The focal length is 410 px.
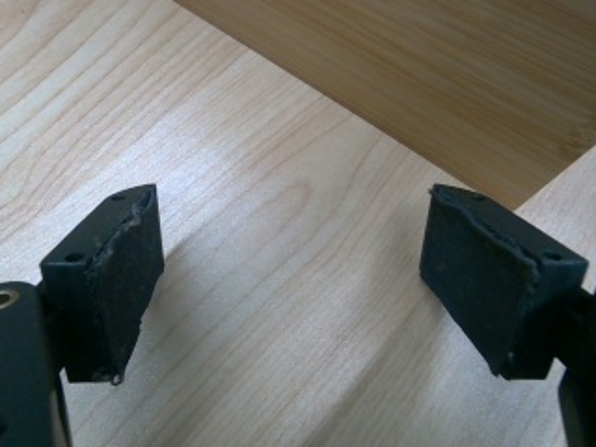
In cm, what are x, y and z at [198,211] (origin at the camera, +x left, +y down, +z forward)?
(2.7, -0.3, 10.9)

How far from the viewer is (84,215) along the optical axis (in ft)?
0.345

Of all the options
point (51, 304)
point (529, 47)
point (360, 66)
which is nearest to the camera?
point (51, 304)

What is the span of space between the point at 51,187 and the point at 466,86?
11.1 cm

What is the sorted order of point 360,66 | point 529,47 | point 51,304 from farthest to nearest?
1. point 360,66
2. point 529,47
3. point 51,304

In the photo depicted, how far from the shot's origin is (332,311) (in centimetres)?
10.0

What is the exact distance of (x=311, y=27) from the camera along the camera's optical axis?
0.113 meters

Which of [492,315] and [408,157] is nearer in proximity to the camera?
[492,315]

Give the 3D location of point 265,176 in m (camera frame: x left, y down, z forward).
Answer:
(0.010, -0.014, 0.115)

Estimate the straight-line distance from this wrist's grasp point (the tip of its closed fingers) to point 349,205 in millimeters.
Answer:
15

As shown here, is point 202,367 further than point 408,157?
No

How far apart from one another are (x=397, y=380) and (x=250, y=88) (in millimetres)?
94

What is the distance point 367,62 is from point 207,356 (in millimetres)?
86

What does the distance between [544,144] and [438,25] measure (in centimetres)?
3.6

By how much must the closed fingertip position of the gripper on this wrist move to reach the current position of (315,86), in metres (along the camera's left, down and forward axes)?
(-0.004, -0.046, 0.017)

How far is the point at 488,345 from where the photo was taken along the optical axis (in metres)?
0.078

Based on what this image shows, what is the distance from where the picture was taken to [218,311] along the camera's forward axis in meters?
0.098

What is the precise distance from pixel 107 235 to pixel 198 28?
0.325ft

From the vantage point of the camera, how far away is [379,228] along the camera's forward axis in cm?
11.1

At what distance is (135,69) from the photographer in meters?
0.128

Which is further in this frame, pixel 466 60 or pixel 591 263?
pixel 591 263

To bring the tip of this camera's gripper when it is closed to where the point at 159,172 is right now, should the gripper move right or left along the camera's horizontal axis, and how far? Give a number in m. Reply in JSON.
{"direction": "left", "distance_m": 0.041}

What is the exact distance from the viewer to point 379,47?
105mm

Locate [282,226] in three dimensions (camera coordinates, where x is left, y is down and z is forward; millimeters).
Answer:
(4, 1, 109)

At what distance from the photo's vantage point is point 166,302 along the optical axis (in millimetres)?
98

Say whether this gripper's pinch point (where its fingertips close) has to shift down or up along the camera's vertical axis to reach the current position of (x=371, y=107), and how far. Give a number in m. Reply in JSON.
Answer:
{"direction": "up", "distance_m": 0.036}
